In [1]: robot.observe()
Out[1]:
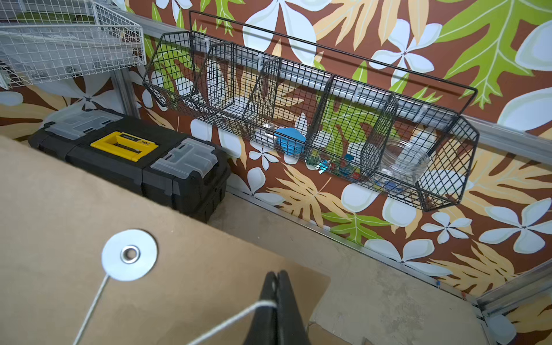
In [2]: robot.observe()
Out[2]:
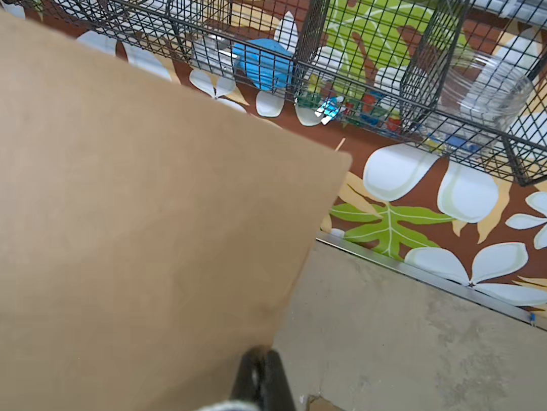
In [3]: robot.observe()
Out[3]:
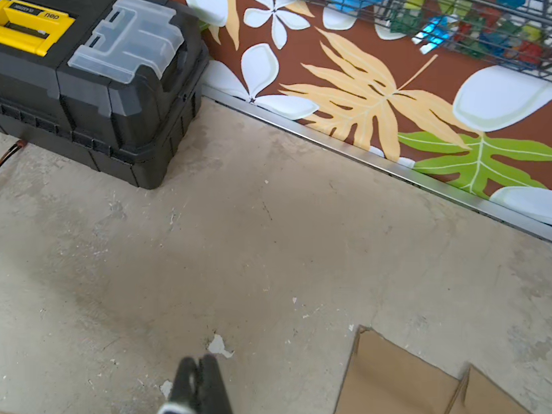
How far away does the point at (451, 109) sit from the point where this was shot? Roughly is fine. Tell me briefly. I'd say 501 mm.
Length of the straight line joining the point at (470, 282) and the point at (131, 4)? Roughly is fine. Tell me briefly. 548 mm
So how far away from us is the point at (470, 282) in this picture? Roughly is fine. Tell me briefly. The camera is 516 mm from the point at (470, 282).
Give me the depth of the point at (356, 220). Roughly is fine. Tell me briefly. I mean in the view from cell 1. Close to 567 mm.
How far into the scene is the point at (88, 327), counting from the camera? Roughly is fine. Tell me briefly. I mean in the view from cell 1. Around 93 mm.
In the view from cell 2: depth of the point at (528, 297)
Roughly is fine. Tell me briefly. Approximately 594 mm.
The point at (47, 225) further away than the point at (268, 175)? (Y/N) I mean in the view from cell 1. N
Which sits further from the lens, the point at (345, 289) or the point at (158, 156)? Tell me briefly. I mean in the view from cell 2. The more distant is the point at (345, 289).
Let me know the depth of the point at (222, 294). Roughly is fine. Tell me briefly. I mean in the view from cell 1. 107 mm.
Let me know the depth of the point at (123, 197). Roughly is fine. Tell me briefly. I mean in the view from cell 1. Close to 98 mm.
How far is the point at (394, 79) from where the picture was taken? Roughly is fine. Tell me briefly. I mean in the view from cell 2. I'd estimate 427 mm.
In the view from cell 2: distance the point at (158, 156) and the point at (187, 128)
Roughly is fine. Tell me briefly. ~8 mm
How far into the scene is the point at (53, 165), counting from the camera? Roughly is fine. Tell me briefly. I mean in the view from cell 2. The depth is 64 mm.
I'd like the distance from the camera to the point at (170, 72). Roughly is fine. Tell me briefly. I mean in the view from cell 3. Somewhere near 396 mm.
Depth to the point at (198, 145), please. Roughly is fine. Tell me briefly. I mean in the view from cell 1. 487 mm or so.
